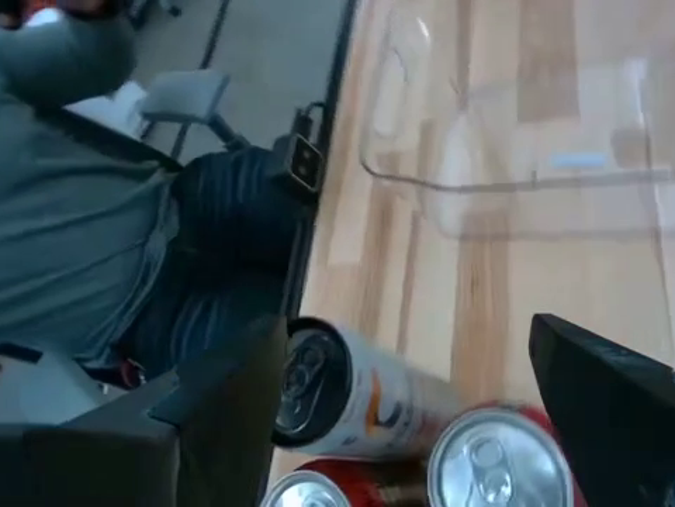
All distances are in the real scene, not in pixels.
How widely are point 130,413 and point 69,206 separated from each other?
53.1cm

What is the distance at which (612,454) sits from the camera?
72 mm

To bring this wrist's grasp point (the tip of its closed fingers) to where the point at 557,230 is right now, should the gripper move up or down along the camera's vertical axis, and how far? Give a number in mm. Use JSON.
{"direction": "up", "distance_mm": 36}

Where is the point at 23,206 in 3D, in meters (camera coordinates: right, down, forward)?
(-0.319, -0.048, 0.484)

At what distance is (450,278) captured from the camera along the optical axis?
34.6cm

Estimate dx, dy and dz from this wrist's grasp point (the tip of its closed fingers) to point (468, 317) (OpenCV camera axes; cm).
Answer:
(7.8, 2.7, 21.8)

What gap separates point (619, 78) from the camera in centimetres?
33.5

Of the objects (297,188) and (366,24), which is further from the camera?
(366,24)

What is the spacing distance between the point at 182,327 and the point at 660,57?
519 mm

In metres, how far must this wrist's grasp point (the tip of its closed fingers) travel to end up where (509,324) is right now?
0.226

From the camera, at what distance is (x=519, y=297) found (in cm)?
31.2

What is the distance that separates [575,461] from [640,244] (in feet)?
0.839

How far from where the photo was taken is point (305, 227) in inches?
17.57

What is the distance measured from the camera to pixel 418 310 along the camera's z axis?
0.350 m

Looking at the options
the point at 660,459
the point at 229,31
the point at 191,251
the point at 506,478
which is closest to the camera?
the point at 660,459

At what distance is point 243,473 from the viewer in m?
0.079

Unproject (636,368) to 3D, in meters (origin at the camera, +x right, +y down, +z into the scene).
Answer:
(0.050, 0.019, 0.073)

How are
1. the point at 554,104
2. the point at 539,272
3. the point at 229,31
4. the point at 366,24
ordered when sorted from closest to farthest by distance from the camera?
the point at 539,272
the point at 554,104
the point at 366,24
the point at 229,31

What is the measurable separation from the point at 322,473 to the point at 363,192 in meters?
0.273

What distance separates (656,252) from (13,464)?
13.02 inches

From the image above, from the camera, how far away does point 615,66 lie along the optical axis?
1.118 feet

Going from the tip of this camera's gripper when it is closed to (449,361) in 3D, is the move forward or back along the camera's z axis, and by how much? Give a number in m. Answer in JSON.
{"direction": "forward", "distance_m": 0.213}

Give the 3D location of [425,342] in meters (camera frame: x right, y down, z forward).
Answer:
(0.066, 0.066, 0.336)

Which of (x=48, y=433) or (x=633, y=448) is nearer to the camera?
(x=48, y=433)

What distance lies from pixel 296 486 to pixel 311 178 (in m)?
0.288

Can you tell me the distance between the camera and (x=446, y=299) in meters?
0.341

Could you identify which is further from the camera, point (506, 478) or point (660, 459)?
point (506, 478)
